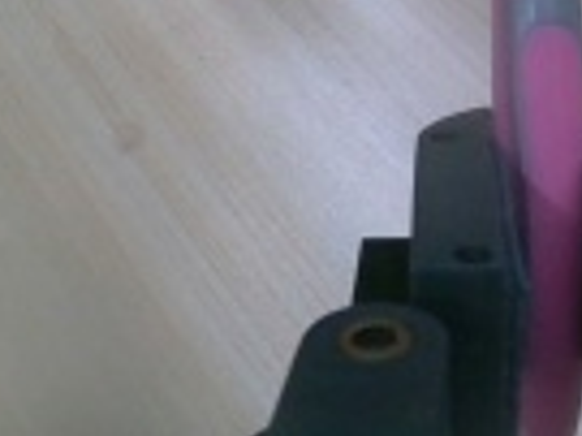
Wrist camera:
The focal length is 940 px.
What depth does the camera see point (79, 19) at (centimeters)? Roughly is fine. Just the number. -> 20
Is point (209, 97) out past 10 cm from the camera? Answer yes or no. -> yes
is point (23, 243) behind point (502, 360) depth-wise
Answer yes or no. -> yes
Need the farther of point (105, 19) and point (579, 321) from the camera. -> point (105, 19)
I want to know how far point (278, 23) is from the camera. In centimeters, please. Roughly is fine. Just the number. -> 19
